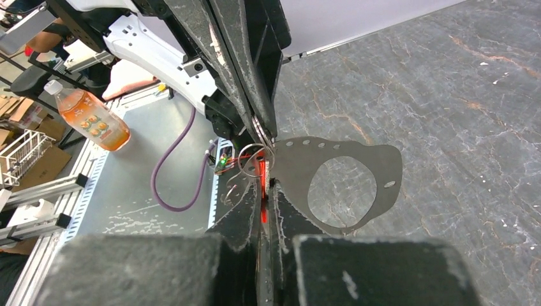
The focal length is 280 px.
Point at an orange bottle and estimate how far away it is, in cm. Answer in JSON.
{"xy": [85, 113], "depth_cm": 62.3}
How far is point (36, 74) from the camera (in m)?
1.952
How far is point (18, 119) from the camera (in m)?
2.244
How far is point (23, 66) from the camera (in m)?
2.423
